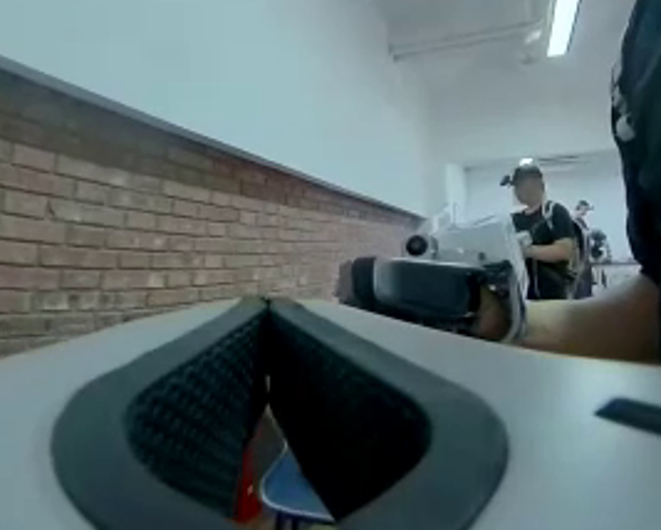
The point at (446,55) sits 3.39 m from the camera.
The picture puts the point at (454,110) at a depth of 4.23 m.
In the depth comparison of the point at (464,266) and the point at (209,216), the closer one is the point at (464,266).
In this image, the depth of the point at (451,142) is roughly 4.34 m.
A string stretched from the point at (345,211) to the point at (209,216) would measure 1.32 m.
